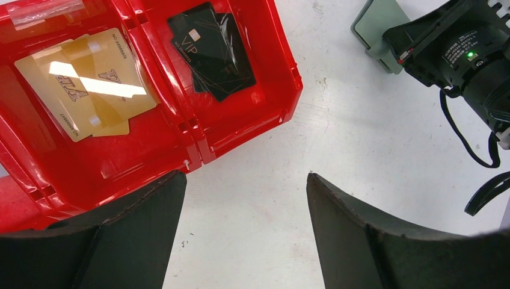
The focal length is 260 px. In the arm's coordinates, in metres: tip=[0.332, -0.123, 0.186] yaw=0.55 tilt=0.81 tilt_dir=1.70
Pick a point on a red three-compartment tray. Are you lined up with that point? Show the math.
Red three-compartment tray: at (70, 174)
Going straight down, the gripper lands at: (205, 147)
Offset right in the picture ≈ -0.119 m
Offset up in the picture ≈ -0.021 m
Picture right, in the arm's axes = (cos(yaw), sin(yaw)) = (cos(0.55), sin(0.55)) = (0.853, 0.523)
Picture up, in the arm's axes = (-sin(yaw), cos(yaw)) = (-0.523, 0.853)
Move = offset right × picture right + offset up × picture up = -0.119 × (0.853, 0.523) + (-0.021) × (-0.523, 0.853) = (-0.091, -0.080) m
New position = tip + move = (0.332, -0.123) + (-0.091, -0.080) = (0.241, -0.203) m
Length of the move = √((-0.091)² + (-0.080)²) = 0.121 m
Lined up (within 0.02 m)? 0.121 ≥ 0.02, so no
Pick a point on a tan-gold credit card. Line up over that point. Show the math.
Tan-gold credit card: at (80, 74)
Going straight down, the gripper lands at: (205, 147)
Offset right in the picture ≈ -0.109 m
Offset up in the picture ≈ 0.071 m
Picture right, in the arm's axes = (cos(yaw), sin(yaw)) = (cos(0.55), sin(0.55)) = (0.853, 0.523)
Picture up, in the arm's axes = (-sin(yaw), cos(yaw)) = (-0.523, 0.853)
Move = offset right × picture right + offset up × picture up = -0.109 × (0.853, 0.523) + 0.071 × (-0.523, 0.853) = (-0.130, 0.004) m
New position = tip + move = (0.332, -0.123) + (-0.130, 0.004) = (0.202, -0.119) m
Length of the move = √((-0.130)² + 0.004²) = 0.130 m
Lined up to begin with (within 0.02 m)? 0.130 ≥ 0.02, so no
